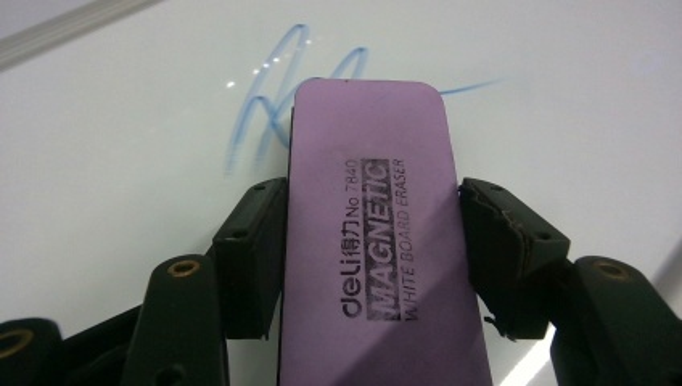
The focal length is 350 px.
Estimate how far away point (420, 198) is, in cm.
9.1
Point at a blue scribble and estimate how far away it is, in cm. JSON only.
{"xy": [275, 106], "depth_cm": 15.0}
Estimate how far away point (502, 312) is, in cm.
7.2
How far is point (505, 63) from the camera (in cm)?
16.7
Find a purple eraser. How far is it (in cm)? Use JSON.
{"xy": [382, 317], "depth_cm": 7.8}
